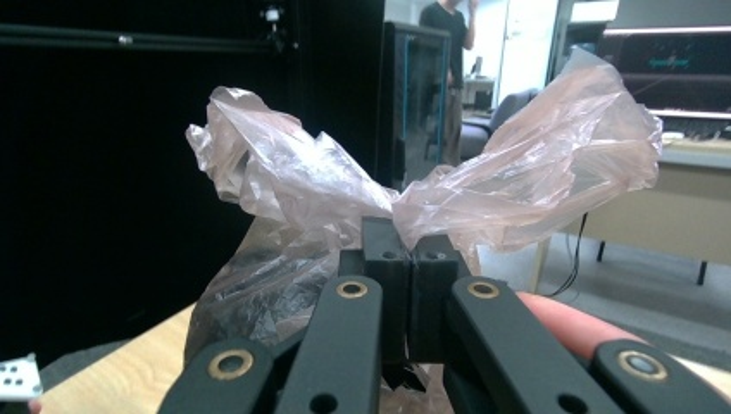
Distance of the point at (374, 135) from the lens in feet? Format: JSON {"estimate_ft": 4.8}
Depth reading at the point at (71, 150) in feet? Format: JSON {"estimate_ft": 3.0}
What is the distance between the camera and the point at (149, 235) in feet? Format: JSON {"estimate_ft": 3.7}
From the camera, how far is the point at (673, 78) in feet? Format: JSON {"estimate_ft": 5.1}
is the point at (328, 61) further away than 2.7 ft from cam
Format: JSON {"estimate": true}
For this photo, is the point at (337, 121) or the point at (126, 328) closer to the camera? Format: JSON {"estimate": "point at (126, 328)"}
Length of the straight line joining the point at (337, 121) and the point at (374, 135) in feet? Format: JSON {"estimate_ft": 0.5}
